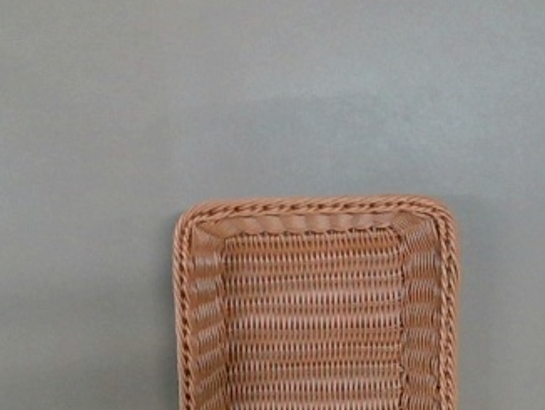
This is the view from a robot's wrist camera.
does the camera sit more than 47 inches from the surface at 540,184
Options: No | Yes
No
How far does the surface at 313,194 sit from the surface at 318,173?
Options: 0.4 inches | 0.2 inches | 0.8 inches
0.8 inches
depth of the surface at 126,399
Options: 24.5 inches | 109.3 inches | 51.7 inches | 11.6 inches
24.5 inches
